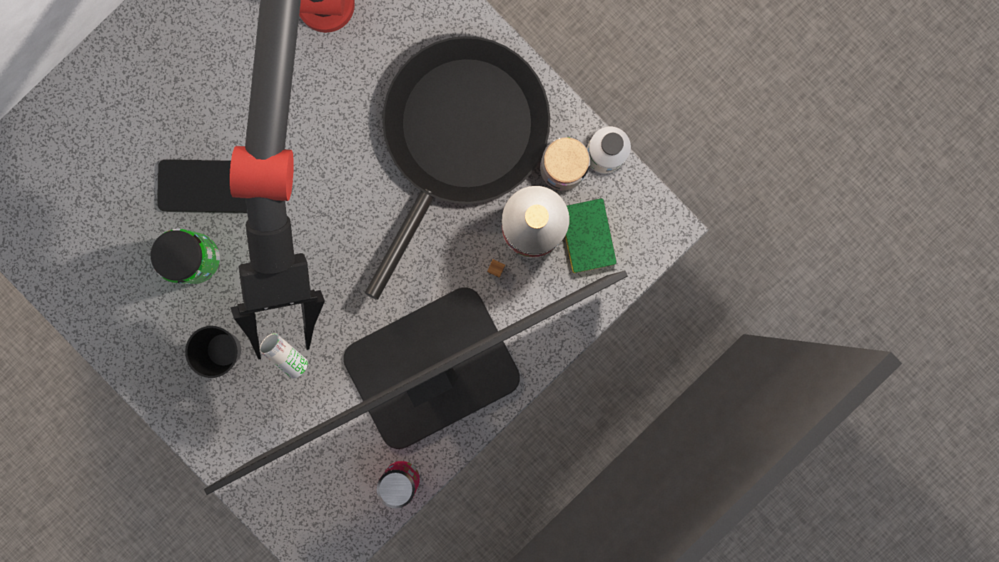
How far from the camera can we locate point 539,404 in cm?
321.6

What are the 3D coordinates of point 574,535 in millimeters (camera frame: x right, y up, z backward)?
(129, -440, -2821)

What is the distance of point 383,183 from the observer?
2.37 metres

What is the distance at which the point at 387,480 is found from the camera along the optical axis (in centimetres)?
222.9

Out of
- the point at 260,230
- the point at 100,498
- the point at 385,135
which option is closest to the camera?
the point at 260,230

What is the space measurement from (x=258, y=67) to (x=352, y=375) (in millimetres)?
558

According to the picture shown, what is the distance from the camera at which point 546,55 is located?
322.6cm

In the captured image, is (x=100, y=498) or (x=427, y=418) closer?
(x=427, y=418)

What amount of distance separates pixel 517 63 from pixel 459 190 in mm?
199

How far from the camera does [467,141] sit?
7.761ft

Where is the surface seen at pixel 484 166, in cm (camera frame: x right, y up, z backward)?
(-2.2, 16.6, -236.5)

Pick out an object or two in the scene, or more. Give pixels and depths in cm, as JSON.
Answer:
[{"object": "phone", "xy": [196, 187], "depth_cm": 236.1}]

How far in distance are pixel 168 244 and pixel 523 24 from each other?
1.21m

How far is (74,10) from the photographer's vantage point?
7.366ft

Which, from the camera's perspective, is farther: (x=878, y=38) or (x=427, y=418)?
(x=878, y=38)

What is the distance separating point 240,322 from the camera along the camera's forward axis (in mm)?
2107

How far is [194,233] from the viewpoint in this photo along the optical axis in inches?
88.75

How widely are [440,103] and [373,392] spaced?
43.1cm
